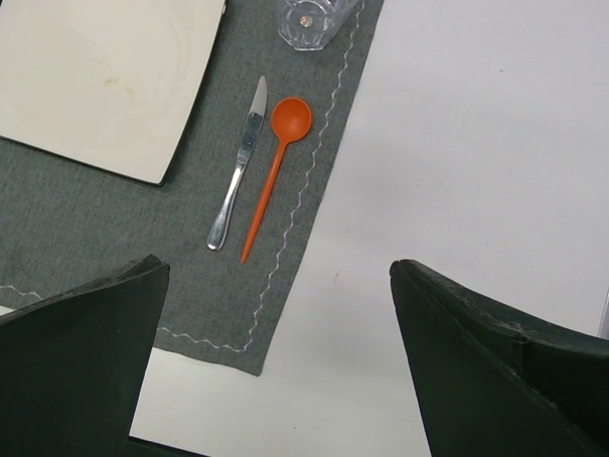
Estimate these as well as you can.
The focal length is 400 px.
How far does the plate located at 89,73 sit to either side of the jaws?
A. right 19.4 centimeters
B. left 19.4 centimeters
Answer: B
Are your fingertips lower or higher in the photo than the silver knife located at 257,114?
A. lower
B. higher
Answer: A
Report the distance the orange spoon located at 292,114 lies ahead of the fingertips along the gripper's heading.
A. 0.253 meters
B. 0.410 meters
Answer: A
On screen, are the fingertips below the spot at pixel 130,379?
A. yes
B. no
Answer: B
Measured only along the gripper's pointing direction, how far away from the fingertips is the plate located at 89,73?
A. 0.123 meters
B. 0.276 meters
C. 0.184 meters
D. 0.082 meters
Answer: B
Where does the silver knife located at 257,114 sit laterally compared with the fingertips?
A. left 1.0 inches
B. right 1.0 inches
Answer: A
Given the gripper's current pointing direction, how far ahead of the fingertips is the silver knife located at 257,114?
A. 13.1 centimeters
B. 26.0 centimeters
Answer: B
